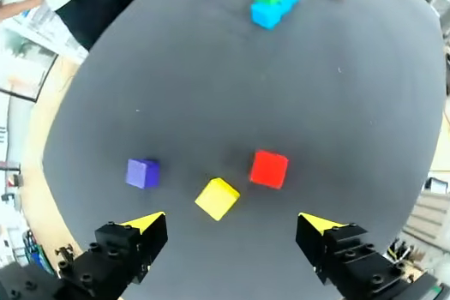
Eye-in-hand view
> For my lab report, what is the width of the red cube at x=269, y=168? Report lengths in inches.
To grasp the red cube at x=269, y=168, the gripper must open about 1.3 in.
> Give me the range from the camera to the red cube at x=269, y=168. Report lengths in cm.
From where the picture was taken, the red cube at x=269, y=168 is about 16.4 cm away.
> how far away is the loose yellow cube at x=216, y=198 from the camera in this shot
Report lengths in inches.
In this image, the depth of the loose yellow cube at x=216, y=198 is roughly 6.7 in.
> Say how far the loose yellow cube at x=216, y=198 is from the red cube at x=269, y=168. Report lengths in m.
A string stretched from the loose yellow cube at x=216, y=198 to the red cube at x=269, y=168 would measure 0.058 m.
